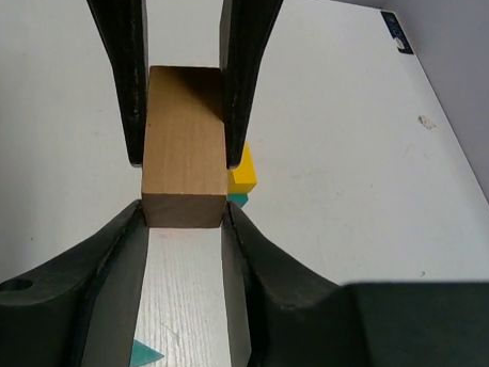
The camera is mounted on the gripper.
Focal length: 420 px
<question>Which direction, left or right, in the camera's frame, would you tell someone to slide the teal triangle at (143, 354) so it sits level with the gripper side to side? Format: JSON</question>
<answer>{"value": "right"}</answer>
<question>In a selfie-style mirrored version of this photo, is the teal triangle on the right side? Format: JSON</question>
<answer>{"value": "yes"}</answer>
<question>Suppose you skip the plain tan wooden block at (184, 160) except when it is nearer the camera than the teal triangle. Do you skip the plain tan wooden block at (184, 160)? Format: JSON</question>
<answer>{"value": "no"}</answer>
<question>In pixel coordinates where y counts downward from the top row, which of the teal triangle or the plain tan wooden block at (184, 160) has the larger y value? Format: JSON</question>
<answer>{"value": "the teal triangle"}</answer>
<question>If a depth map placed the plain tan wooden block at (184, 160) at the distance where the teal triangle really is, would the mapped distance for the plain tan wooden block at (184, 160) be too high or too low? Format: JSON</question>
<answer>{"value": "too high"}</answer>
